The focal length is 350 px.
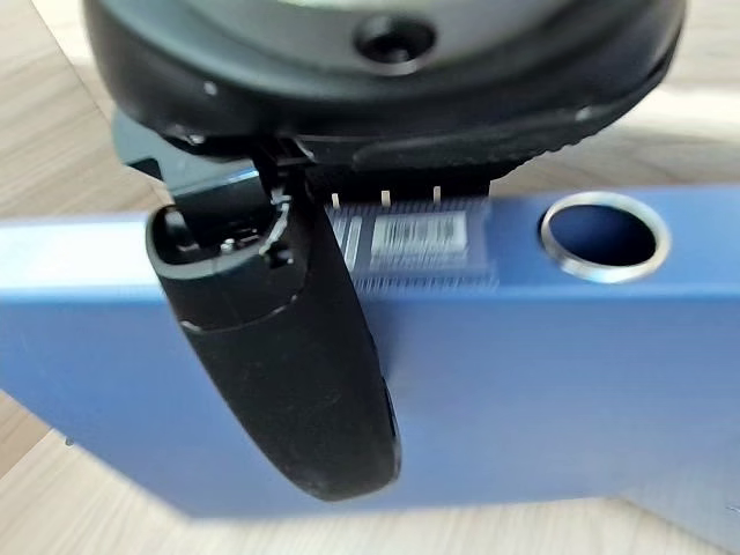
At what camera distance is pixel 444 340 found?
3.46 inches

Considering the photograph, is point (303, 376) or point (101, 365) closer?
point (303, 376)

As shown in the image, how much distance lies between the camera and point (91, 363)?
0.358 feet

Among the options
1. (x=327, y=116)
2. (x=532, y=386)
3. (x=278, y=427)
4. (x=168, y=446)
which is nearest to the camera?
(x=327, y=116)

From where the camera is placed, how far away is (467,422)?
11.6 cm

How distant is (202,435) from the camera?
0.468 ft

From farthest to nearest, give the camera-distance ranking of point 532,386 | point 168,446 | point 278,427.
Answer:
point 168,446 > point 532,386 > point 278,427

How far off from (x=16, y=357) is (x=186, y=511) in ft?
0.52

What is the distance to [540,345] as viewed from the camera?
0.283 ft

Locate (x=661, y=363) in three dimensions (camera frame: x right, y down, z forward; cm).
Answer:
(7.4, 1.8, 8.9)

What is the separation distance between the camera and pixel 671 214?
0.263 feet

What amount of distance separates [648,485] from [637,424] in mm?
59

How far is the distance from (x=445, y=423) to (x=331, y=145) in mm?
99

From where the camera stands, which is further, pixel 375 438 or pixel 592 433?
pixel 592 433

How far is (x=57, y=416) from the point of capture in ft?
0.45

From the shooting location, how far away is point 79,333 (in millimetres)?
99

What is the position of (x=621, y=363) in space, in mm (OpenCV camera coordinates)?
(64, 19, 89)

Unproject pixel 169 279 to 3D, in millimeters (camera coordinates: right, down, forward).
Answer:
(-30, -2, 52)

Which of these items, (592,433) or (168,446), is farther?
(168,446)

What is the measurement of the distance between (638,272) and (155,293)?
112mm

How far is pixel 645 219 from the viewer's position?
0.260 feet

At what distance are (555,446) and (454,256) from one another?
0.300 ft

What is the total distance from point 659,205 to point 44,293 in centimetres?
15.4
